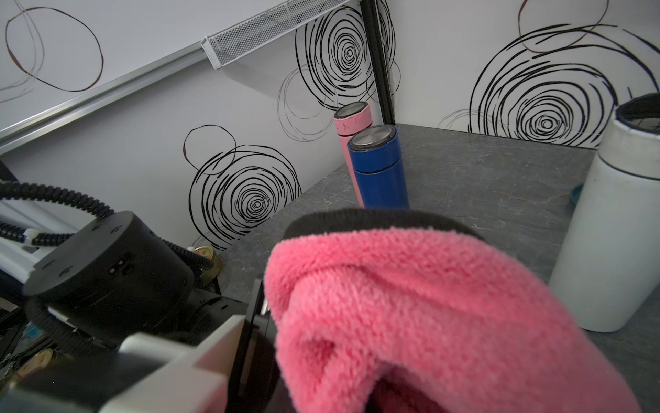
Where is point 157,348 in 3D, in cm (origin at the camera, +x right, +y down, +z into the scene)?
(-6.5, 5.2, 9.0)

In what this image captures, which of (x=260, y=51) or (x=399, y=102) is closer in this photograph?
(x=260, y=51)

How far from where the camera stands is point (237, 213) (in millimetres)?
669

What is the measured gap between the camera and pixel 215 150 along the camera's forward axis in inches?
23.16

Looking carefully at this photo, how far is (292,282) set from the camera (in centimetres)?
6.4

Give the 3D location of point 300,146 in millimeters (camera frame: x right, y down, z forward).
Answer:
(-69, -171, 708)

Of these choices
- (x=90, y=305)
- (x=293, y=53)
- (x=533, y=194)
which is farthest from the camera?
(x=293, y=53)

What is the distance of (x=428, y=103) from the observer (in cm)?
70.5

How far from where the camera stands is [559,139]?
1.618 ft

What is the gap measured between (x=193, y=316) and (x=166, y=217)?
514mm

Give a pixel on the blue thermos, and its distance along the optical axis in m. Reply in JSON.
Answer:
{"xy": [381, 171], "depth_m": 0.282}

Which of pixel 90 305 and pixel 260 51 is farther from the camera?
pixel 260 51

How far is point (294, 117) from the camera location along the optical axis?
2.200 feet

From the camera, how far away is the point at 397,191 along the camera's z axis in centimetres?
30.4

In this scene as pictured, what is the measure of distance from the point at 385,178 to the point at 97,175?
586 mm

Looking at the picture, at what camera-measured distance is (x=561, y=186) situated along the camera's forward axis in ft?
1.307

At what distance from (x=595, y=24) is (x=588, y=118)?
0.492 feet

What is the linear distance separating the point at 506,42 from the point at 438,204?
0.358 metres
